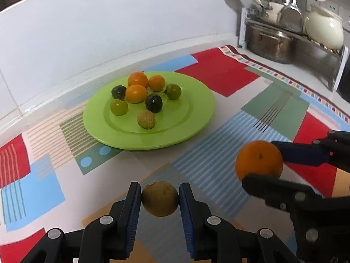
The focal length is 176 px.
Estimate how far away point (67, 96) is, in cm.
29.7
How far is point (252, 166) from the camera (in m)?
0.117
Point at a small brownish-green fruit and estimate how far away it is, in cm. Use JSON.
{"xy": [159, 198], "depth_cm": 11.5}
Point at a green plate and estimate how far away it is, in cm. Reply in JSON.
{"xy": [191, 131], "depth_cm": 22.7}
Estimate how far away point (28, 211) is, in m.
0.171
